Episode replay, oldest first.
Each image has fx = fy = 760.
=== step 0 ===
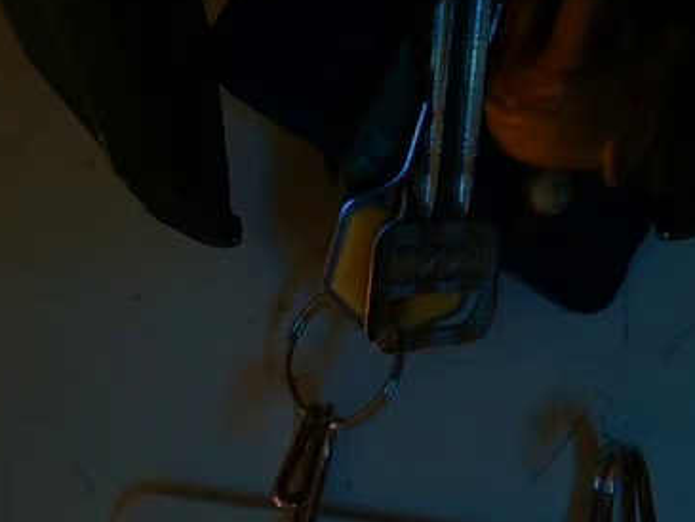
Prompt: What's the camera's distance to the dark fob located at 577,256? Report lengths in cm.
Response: 11.5 centimetres

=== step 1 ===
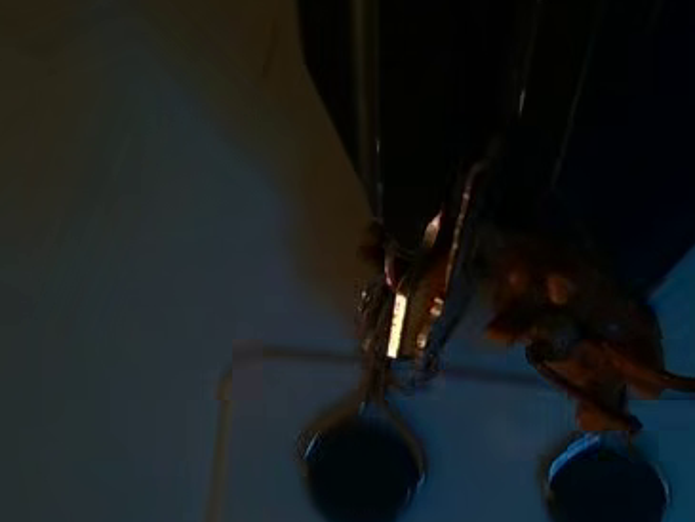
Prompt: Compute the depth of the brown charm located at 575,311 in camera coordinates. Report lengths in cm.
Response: 9.4 centimetres

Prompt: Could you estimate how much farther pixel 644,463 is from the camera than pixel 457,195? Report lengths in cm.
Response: 3.9 centimetres

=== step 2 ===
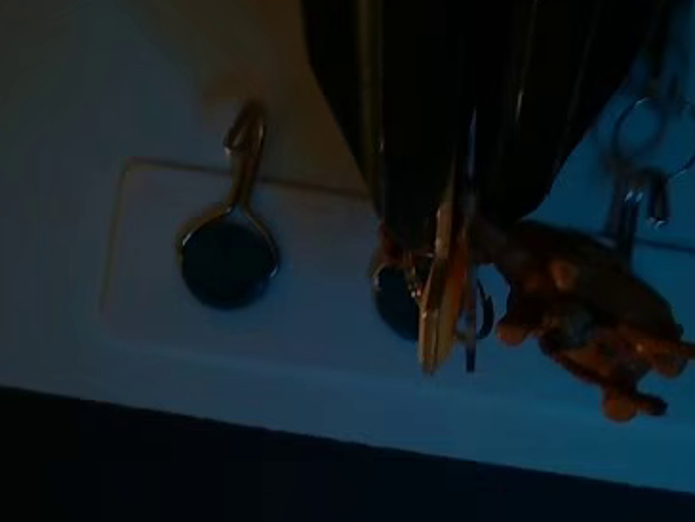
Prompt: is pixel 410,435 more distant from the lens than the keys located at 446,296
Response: Yes

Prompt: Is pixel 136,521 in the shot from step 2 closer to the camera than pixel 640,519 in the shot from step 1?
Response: No

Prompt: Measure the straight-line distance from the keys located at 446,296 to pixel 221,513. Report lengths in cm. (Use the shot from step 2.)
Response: 10.1 centimetres

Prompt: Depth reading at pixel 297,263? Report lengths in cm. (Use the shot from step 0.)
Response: 12.0 centimetres

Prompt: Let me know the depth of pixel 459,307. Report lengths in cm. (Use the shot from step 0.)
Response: 10.6 centimetres

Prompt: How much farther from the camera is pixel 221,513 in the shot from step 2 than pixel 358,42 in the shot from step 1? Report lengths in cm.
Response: 9.4 centimetres

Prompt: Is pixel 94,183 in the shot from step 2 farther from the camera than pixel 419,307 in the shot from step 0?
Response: Yes

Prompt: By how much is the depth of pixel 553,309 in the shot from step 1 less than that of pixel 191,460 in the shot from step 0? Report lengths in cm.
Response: 2.5 centimetres

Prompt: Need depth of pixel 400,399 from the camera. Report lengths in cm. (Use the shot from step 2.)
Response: 16.8 centimetres

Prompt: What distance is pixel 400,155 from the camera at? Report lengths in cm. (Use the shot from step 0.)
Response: 10.2 centimetres

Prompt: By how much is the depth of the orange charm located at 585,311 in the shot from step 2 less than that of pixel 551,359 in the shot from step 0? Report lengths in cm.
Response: 2.3 centimetres

